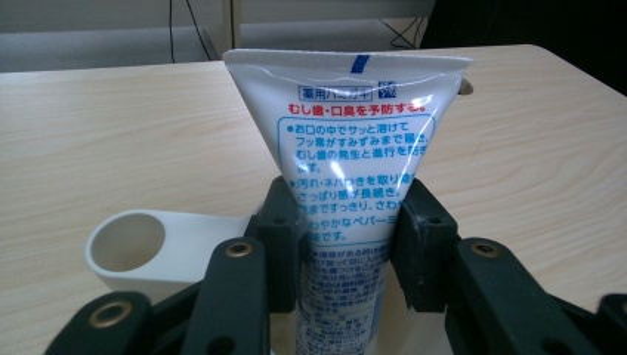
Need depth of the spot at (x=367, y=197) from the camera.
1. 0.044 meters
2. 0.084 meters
2.
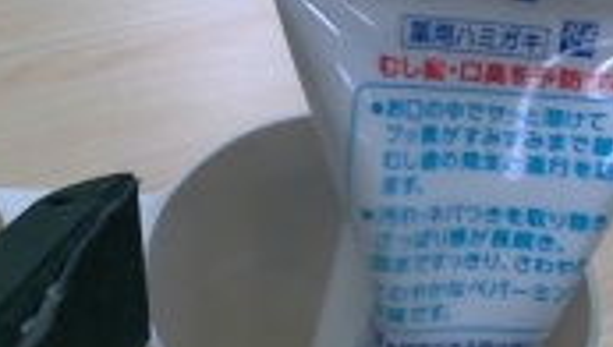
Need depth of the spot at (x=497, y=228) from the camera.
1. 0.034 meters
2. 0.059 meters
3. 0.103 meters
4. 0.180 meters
3.
